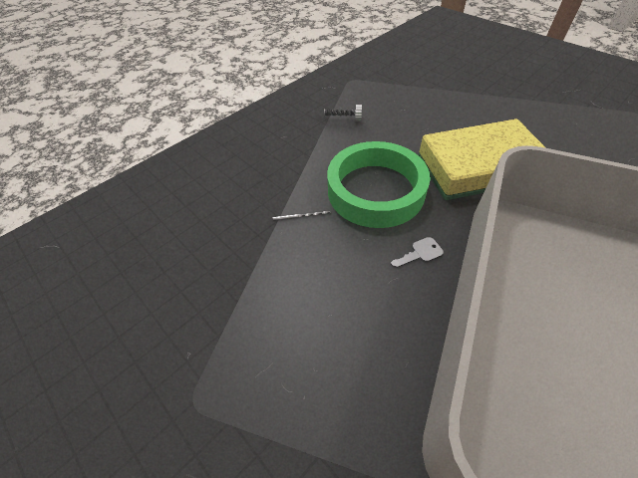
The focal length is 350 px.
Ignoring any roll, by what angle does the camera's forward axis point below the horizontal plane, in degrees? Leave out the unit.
53
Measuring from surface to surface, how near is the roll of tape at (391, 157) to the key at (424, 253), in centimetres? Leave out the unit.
2.5
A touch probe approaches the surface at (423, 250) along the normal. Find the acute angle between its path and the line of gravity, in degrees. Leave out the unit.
1
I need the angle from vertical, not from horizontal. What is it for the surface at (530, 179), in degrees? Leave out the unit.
0
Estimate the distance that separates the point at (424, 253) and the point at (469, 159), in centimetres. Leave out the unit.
10.8
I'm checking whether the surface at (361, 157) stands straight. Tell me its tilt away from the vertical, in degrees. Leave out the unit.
0
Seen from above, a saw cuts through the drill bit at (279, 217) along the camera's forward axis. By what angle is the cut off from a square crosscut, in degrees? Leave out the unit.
7
